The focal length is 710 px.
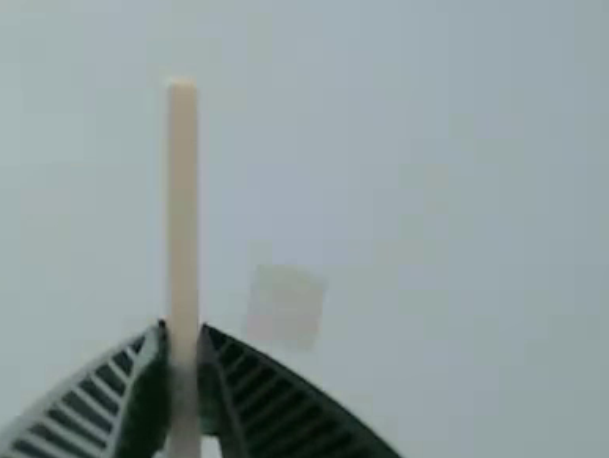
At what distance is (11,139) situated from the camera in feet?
1.511

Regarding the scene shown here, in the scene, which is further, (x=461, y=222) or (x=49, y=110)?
(x=461, y=222)

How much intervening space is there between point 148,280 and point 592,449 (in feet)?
1.142

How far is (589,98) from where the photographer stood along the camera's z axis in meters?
0.554

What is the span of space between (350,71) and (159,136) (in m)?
0.145

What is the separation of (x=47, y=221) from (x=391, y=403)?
0.271m

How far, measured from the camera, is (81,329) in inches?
18.37

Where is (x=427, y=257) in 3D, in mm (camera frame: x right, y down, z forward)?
(88, 20, 520)

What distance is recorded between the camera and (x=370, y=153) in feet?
1.681

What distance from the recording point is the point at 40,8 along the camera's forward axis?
464mm

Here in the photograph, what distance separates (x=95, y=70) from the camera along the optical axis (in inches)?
18.60

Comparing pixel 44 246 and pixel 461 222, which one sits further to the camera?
pixel 461 222

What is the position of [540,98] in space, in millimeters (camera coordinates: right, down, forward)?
(175, -97, 545)

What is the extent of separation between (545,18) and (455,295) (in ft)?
0.716

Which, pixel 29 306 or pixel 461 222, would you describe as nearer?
pixel 29 306

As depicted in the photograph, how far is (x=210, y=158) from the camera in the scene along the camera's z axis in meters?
0.486

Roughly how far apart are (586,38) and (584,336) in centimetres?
22.2

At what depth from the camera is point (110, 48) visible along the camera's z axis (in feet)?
1.558

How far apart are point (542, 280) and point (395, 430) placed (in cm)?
15.4

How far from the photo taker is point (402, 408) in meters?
0.516

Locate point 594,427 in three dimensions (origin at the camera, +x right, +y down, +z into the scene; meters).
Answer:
(0.212, 0.146, 0.548)
